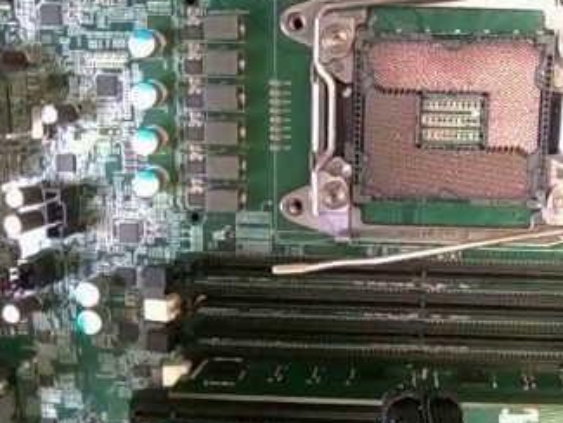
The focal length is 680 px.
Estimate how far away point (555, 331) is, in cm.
21.6
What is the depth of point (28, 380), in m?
0.230
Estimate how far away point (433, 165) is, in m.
0.209
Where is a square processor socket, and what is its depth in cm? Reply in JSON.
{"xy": [452, 110], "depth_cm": 20.6}
